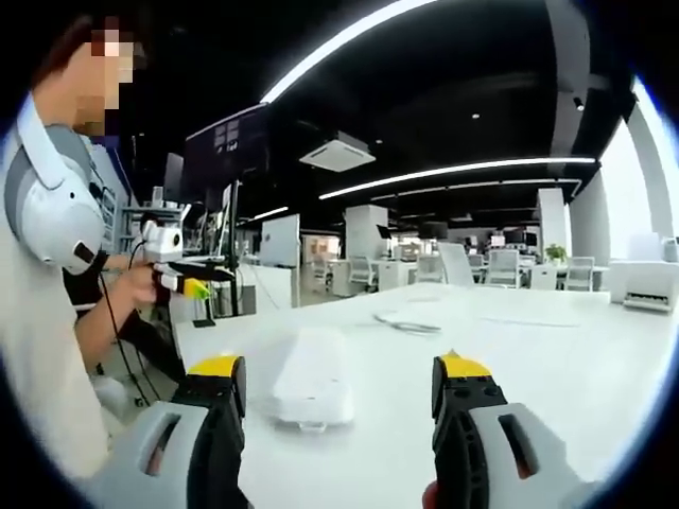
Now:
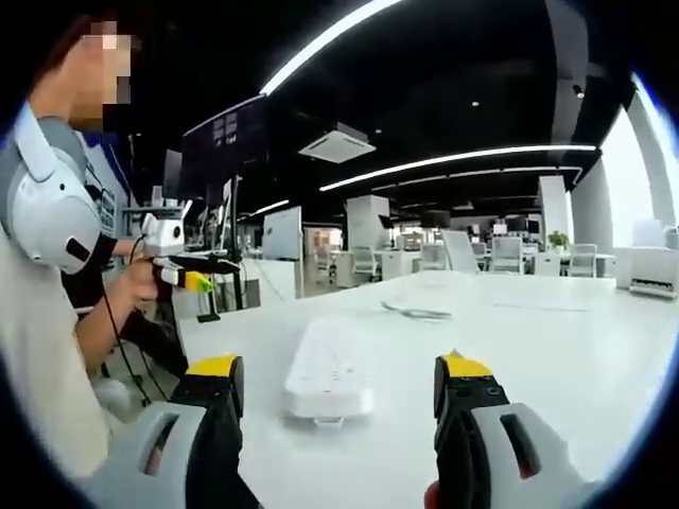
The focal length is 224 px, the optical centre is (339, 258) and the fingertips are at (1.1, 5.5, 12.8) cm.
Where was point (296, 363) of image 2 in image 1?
[287, 370]
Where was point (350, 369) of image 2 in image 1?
[341, 378]
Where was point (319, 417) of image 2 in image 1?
[305, 422]
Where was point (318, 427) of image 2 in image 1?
[303, 432]
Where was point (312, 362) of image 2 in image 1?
[303, 370]
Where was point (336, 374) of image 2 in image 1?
[324, 383]
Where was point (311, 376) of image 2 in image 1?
[301, 384]
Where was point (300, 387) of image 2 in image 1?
[289, 393]
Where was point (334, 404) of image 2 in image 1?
[322, 410]
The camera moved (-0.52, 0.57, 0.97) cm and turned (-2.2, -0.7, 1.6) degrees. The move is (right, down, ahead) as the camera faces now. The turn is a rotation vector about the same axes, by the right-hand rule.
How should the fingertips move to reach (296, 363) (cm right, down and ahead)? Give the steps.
Same point in image 1: (287, 370)
Lens distortion: too large to triangulate
Depth ~ 19.8 cm
Right of the camera ~ -4.1 cm
Down from the camera ~ 10.2 cm
From the fingertips = (right, down, depth) - fingertips = (-4.1, 10.2, 19.8) - (1.1, 5.5, 12.8) = (-5.2, 4.7, 7.0) cm
Is that point where the fingertips would close? no
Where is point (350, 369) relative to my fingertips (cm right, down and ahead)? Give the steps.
Same point in image 1: (341, 378)
Lens distortion: small
Without the rotation = (341, 378) rotated by (2.2, 0.7, -1.6) degrees = (347, 367)
Disparity in x = 347 - 350 = -3 px, too small to triangulate
Depth ~ 18.3 cm
Right of the camera ~ 1.0 cm
Down from the camera ~ 10.0 cm
From the fingertips = (right, down, depth) - fingertips = (1.0, 10.0, 18.3) - (1.1, 5.5, 12.8) = (-0.1, 4.5, 5.5) cm
Is that point where the fingertips would close? no
